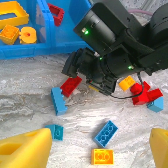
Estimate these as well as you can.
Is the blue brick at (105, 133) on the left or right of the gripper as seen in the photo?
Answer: Aligning the TCP with the blue brick at (105, 133) requires a shift to the right.
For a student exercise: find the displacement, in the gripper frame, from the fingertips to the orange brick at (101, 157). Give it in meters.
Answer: The move that takes the tool tip to the orange brick at (101, 157), in its own frame, is 0.005 m right, 0.214 m down and 0.142 m forward.
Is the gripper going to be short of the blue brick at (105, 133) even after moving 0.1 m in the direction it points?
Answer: yep
